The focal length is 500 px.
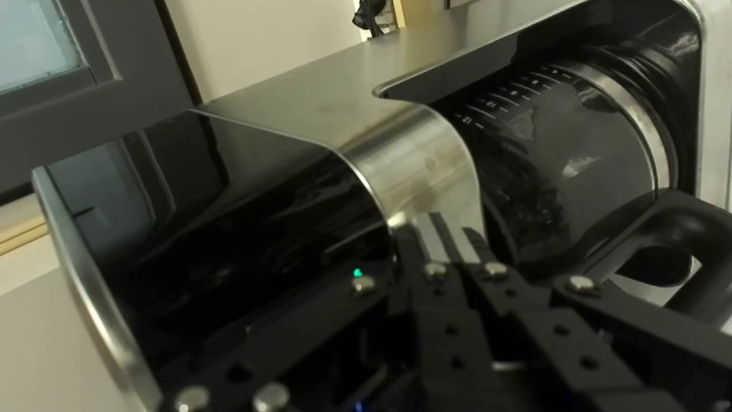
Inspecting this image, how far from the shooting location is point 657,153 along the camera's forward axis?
0.29 m

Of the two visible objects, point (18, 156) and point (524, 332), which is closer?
point (524, 332)

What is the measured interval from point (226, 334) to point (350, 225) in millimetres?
52

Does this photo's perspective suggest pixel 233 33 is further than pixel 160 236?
Yes

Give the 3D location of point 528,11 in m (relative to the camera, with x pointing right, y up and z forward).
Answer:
(0.097, 0.116, 0.303)

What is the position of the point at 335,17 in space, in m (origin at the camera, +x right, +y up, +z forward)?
(-0.035, 0.215, 0.567)

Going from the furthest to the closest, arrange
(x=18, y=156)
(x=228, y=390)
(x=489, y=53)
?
1. (x=18, y=156)
2. (x=489, y=53)
3. (x=228, y=390)

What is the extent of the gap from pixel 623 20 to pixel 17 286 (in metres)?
0.43

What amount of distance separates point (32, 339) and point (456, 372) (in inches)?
15.20

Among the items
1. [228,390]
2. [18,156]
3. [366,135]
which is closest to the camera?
[228,390]

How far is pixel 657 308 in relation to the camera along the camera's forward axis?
11.9 centimetres

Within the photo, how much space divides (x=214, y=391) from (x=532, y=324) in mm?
63

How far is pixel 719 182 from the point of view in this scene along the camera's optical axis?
1.038 ft

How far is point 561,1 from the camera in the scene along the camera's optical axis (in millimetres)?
310

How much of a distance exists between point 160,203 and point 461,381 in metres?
0.13

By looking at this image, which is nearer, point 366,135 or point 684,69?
point 366,135

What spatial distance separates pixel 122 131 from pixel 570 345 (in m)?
0.53

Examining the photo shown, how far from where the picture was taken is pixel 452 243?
0.15 meters

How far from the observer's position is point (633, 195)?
28.6 cm

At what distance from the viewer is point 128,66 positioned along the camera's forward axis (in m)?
0.51

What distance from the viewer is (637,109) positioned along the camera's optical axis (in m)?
0.29

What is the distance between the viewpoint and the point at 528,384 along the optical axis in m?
0.10

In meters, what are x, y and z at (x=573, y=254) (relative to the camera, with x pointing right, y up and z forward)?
(0.107, -0.025, 0.265)
